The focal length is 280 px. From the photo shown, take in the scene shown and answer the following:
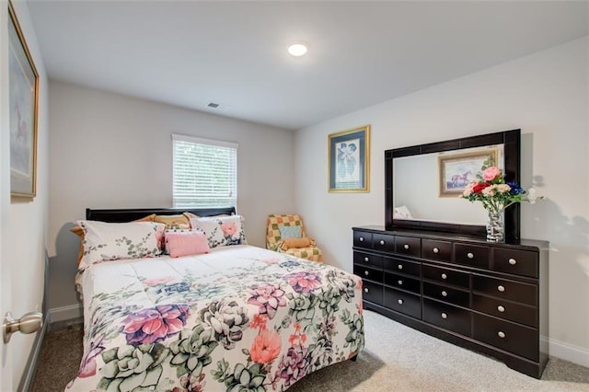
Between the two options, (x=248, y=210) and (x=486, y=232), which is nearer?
(x=486, y=232)

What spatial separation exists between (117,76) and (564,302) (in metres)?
4.44

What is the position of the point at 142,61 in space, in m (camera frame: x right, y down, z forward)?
(-1.34, -1.19, 2.51)

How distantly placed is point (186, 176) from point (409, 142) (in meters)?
2.85

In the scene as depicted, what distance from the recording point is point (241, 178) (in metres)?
4.31

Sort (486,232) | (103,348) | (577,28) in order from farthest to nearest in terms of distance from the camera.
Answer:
(486,232), (577,28), (103,348)

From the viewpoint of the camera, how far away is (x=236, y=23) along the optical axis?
1991 millimetres

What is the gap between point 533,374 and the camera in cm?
203

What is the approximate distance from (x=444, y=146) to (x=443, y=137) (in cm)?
15

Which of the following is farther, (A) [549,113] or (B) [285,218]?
(B) [285,218]

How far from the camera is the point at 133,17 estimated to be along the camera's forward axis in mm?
1923

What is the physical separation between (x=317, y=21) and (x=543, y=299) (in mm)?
2666

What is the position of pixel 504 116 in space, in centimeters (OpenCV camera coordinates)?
(192, -73, 259)

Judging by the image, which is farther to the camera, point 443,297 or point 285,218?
point 285,218

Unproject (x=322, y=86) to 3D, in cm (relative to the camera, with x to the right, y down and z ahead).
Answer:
(30, -119, 306)

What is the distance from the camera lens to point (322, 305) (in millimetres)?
1983

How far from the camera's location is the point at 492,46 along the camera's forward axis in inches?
90.0

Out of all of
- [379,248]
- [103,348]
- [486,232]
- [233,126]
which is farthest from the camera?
[233,126]

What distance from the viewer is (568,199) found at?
2254mm

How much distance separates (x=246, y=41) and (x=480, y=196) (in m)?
2.33

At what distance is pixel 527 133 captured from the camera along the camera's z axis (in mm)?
2457

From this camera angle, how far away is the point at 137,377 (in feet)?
4.13

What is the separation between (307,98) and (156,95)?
176 centimetres
